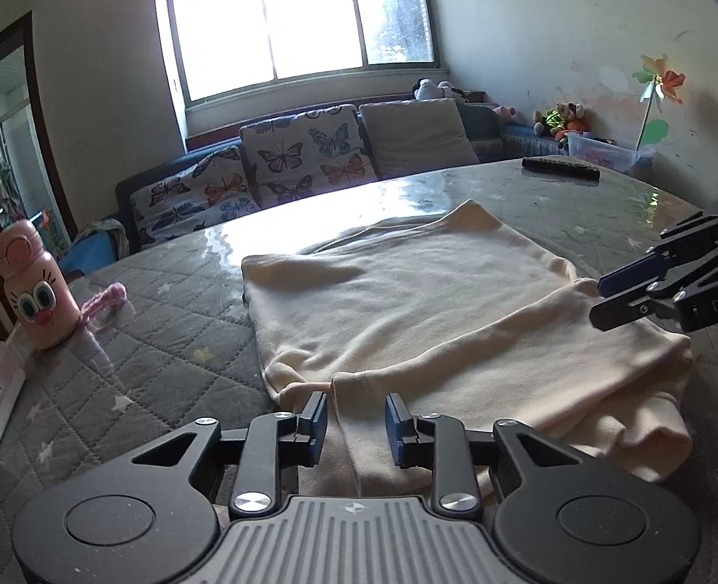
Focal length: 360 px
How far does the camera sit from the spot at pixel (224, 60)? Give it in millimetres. 2090mm
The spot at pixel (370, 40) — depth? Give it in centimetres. 236.3cm
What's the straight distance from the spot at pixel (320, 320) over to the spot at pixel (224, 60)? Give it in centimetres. 271.1cm
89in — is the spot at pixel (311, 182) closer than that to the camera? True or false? true
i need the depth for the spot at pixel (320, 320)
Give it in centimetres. 27.9cm
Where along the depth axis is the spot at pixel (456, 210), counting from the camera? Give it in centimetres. 40.3cm
